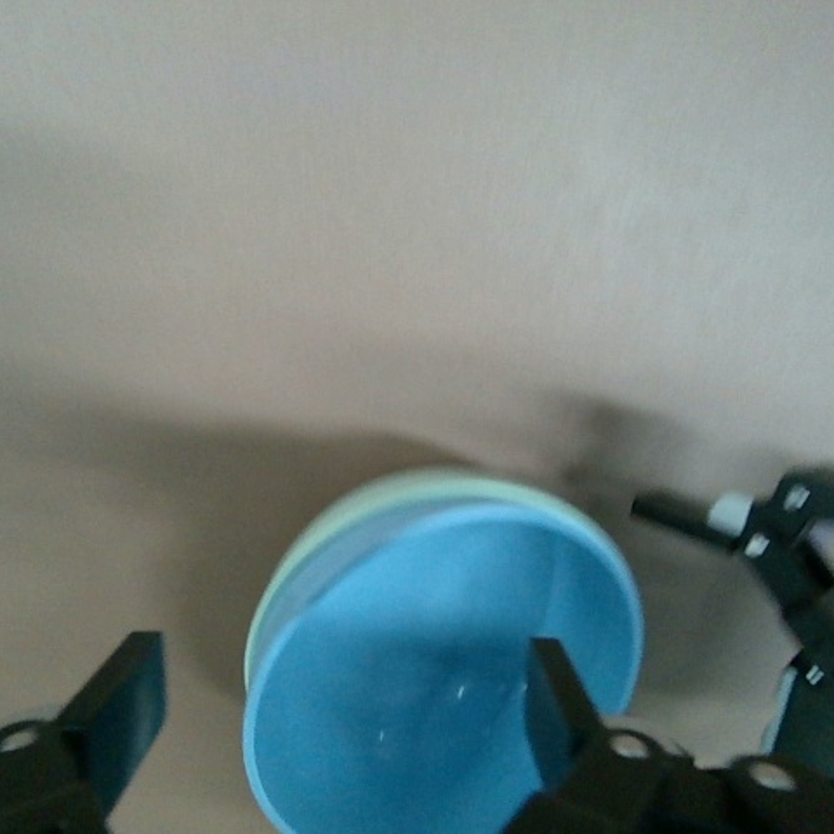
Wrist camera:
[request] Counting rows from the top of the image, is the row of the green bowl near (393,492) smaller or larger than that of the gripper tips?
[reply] The row number is smaller for the green bowl near (393,492).
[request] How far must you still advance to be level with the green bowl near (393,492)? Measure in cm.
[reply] Roughly 5.1 centimetres ahead of the tips.
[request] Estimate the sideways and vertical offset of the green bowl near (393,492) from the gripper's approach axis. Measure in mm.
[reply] Move the gripper 12 millimetres to the right and 37 millimetres up.
